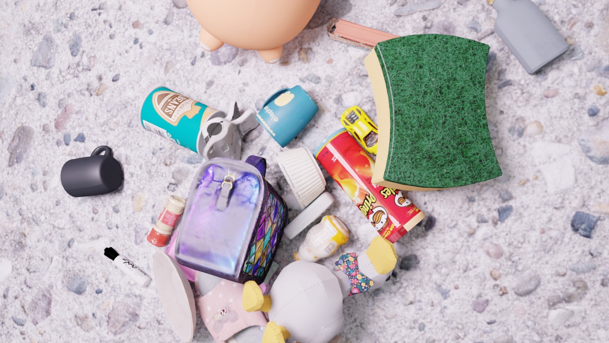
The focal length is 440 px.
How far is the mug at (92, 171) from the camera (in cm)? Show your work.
Endpoints: (63, 188), (119, 162)
Real size: about 13.5 cm
Apparent size = sqrt((119 - 63)^2 + (188 - 162)^2) = 62 px
Distance = focal length * real size / apparent size = 440 * 13.5 / 62 = 95.8 cm
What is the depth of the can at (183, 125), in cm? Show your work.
Endpoints: (140, 112), (205, 142)
Real size: about 14.4 cm
Apparent size = sqrt((205 - 140)^2 + (142 - 112)^2) = 72 px
Distance = focal length * real size / apparent size = 440 * 14.4 / 72 = 88.0 cm
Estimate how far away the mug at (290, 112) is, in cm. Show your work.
Endpoints: (266, 131), (307, 93)
Real size: about 10.8 cm
Apparent size = sqrt((307 - 266)^2 + (131 - 93)^2) = 56 px
Distance = focal length * real size / apparent size = 440 * 10.8 / 56 = 84.9 cm
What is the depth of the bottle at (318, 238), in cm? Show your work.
Endpoints: (296, 260), (340, 220)
Real size: about 11.2 cm
Apparent size = sqrt((340 - 296)^2 + (260 - 220)^2) = 59 px
Distance = focal length * real size / apparent size = 440 * 11.2 / 59 = 83.5 cm
